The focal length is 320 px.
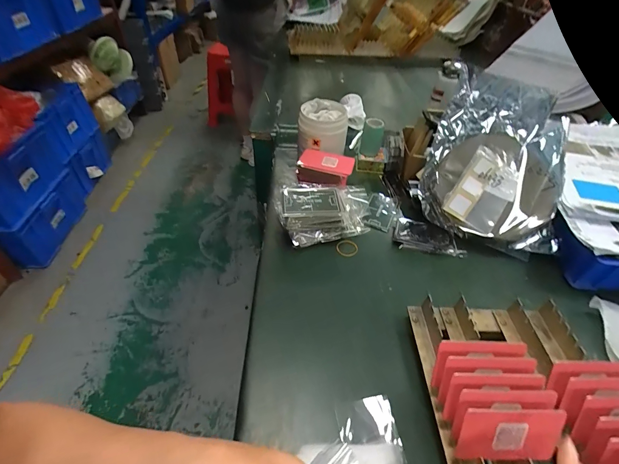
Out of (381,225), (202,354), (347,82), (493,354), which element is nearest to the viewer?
(493,354)

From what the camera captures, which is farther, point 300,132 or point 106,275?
point 106,275

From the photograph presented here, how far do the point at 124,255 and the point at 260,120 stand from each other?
1.06 m

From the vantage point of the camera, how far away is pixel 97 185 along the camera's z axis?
173.7 centimetres

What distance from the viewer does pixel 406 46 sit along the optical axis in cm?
98.3

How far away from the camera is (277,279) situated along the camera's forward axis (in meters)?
0.46

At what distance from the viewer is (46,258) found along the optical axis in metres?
1.32

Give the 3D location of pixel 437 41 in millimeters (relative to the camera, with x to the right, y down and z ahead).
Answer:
(456, -678, 1132)

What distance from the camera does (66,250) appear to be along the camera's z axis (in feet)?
4.55

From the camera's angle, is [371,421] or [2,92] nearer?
[371,421]

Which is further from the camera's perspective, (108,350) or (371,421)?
(108,350)

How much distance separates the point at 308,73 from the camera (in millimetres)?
975

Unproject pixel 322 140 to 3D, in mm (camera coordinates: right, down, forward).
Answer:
(24, -171, 594)

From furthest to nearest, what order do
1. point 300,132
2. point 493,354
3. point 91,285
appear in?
1. point 91,285
2. point 300,132
3. point 493,354

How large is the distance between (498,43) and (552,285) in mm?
1020

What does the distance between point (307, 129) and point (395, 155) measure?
0.574ft

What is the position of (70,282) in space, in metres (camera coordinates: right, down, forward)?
(-0.975, 0.207, 1.300)

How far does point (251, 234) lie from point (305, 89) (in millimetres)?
876

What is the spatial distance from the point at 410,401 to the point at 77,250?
154.6cm

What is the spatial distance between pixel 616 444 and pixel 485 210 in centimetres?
30.8

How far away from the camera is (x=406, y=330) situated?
414mm

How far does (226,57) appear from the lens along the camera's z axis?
2.06 m

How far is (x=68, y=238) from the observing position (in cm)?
143.3
